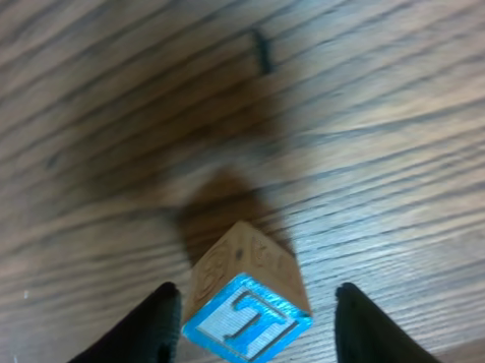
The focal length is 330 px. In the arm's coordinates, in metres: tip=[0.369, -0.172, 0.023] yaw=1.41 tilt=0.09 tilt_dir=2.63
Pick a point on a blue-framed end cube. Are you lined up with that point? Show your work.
Blue-framed end cube: at (246, 324)
Going straight down, the gripper lands at: (250, 300)
Offset right in the picture ~ -0.001 m
Offset up in the picture ~ -0.008 m
Picture right, in the arm's axes = (cos(yaw), sin(yaw)) = (cos(1.41), sin(1.41)) = (0.160, 0.987)
Picture up, in the arm's axes = (-sin(yaw), cos(yaw)) = (-0.987, 0.160)
Move = offset right * picture right + offset up * picture up = -0.001 * (0.160, 0.987) + (-0.008) * (-0.987, 0.160) = (0.008, -0.002) m
Goal = tip + move = (0.369, -0.172) + (0.008, -0.002) = (0.377, -0.174) m
Length of the move = sqrt(0.008**2 + (-0.002)**2) = 0.008 m
Lined up (within 0.02 m)? 0.008 < 0.02, so yes
